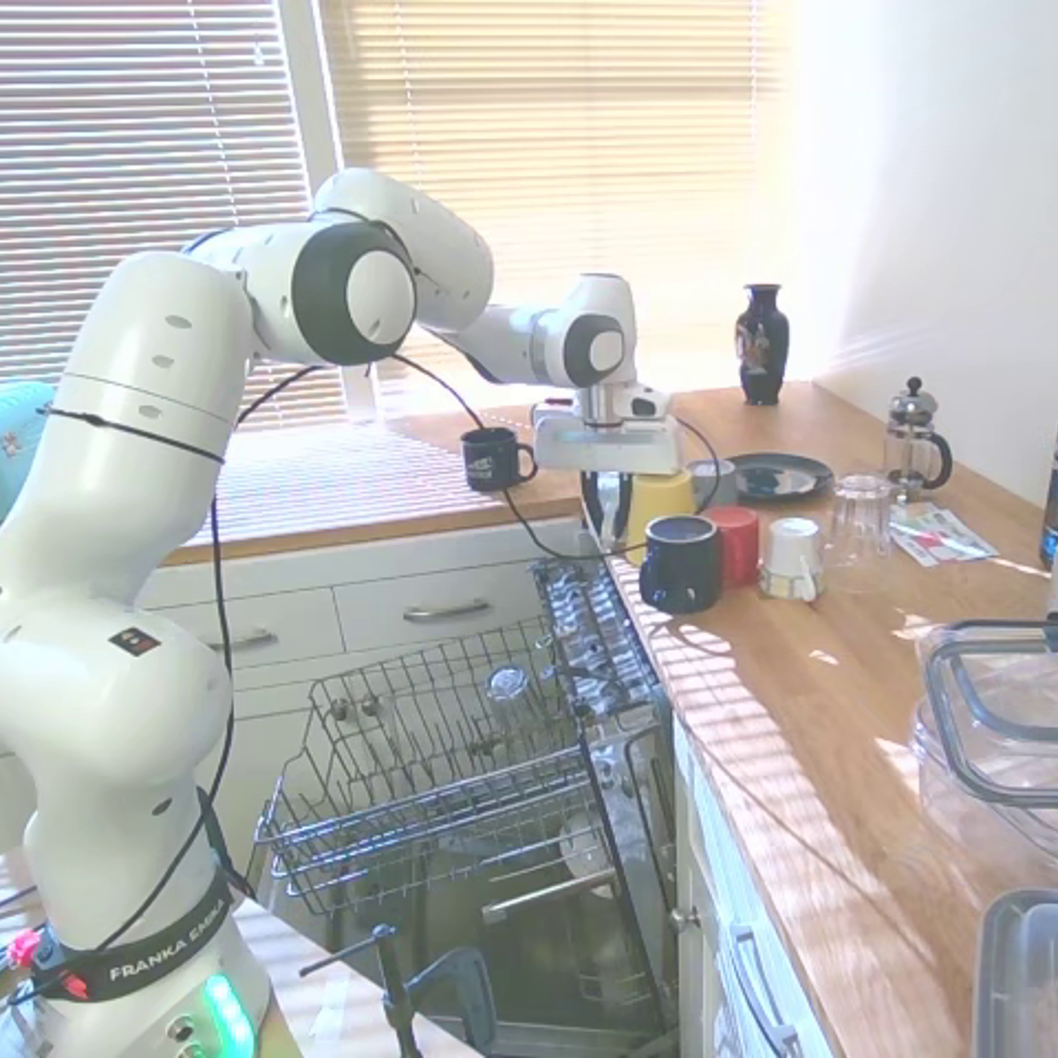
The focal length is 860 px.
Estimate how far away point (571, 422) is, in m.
1.138
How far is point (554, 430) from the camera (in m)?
1.153
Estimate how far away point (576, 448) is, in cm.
115.1
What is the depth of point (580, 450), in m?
1.150
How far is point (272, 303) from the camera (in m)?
0.630
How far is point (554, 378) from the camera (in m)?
1.004
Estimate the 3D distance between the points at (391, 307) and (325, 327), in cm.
5.0
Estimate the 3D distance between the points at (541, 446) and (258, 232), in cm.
55.2
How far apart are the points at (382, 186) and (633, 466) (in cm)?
52.0
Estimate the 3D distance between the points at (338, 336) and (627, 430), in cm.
54.5
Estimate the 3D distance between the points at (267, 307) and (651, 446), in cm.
57.5
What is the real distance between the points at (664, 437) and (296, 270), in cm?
57.3
